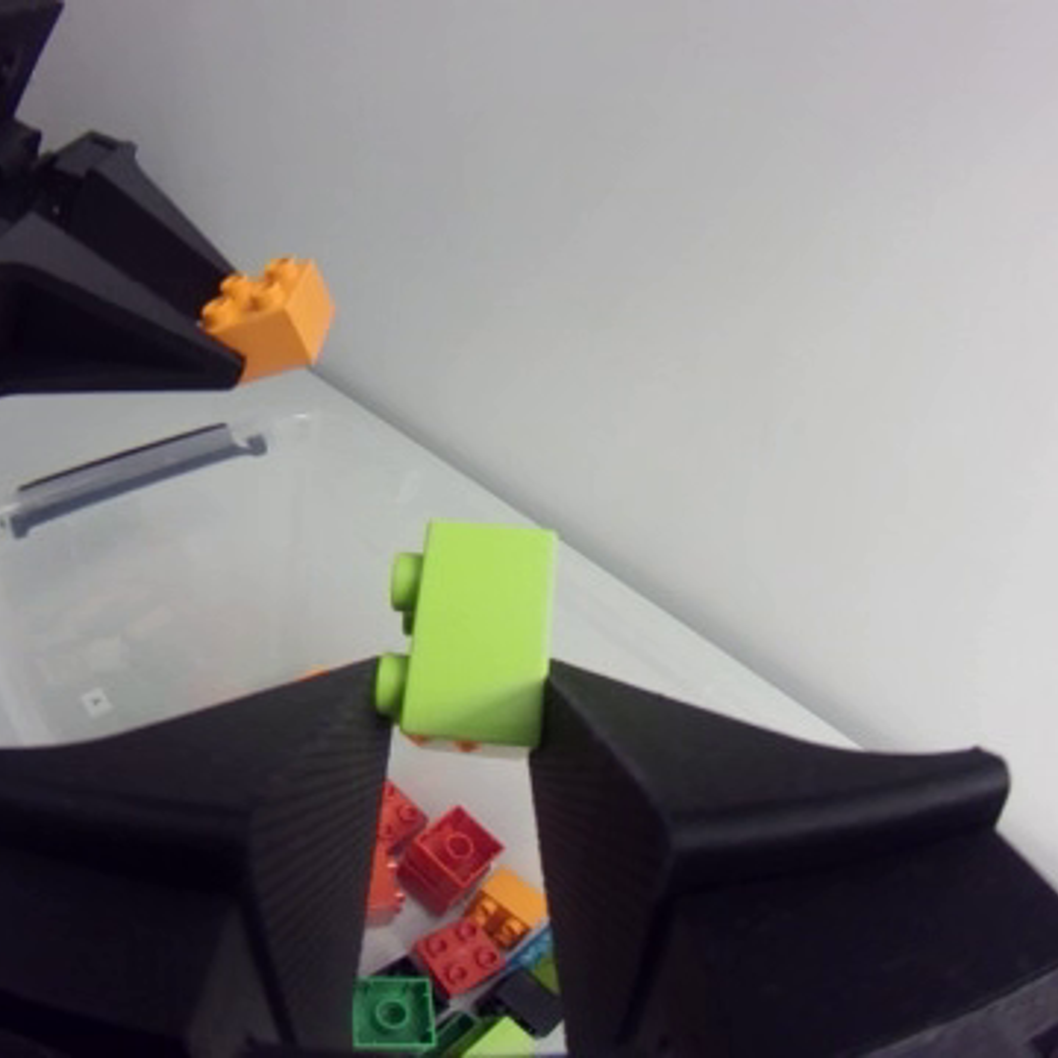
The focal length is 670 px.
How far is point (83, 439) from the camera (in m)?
0.540
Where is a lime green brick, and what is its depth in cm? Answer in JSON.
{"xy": [471, 589], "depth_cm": 9.9}
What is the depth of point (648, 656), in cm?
46.2
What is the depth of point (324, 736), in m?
0.062
